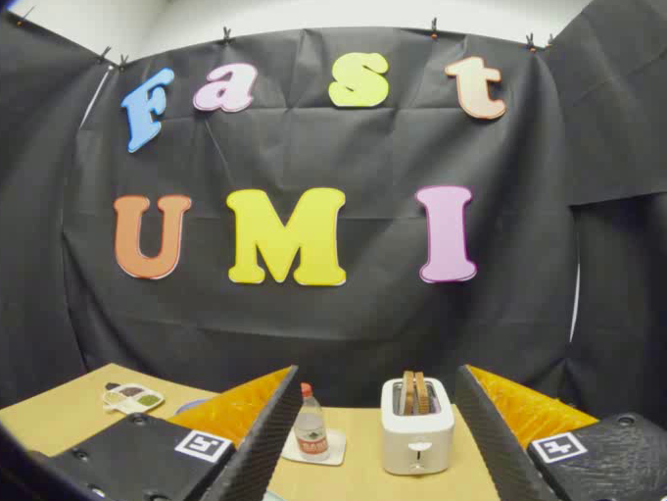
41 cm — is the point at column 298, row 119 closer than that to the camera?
No
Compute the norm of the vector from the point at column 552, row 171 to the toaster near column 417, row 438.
86 cm
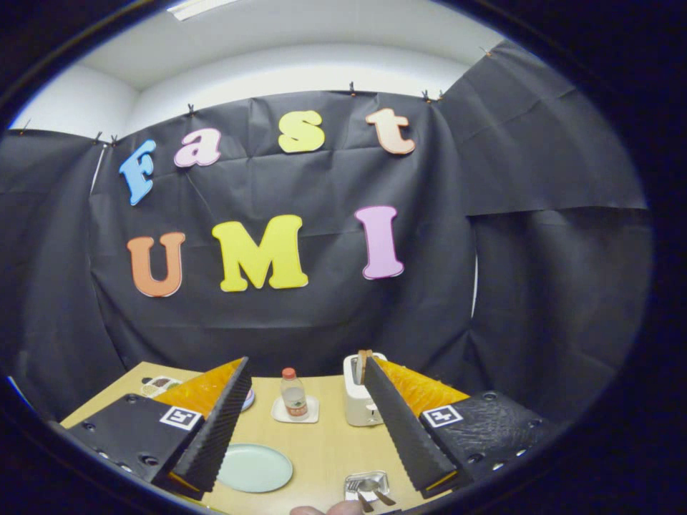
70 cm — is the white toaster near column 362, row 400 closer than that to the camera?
Yes
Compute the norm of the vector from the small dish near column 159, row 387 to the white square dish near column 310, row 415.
56 cm
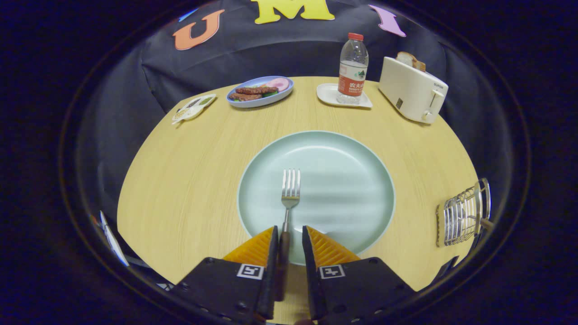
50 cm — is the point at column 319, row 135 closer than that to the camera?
Yes
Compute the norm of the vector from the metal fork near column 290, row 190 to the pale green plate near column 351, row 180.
9 cm
